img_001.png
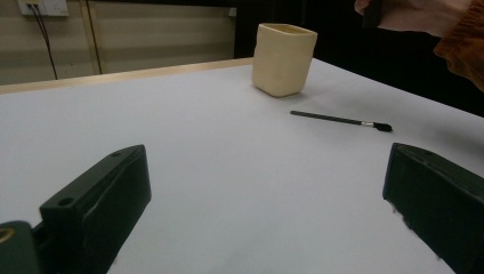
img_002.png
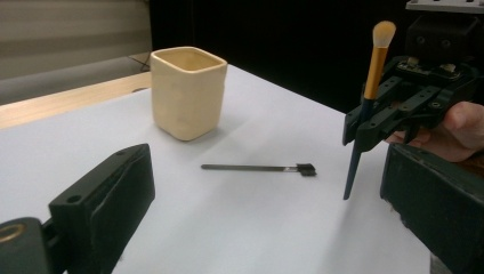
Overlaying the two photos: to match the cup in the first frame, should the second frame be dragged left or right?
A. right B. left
A.

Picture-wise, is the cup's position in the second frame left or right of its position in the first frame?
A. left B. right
A.

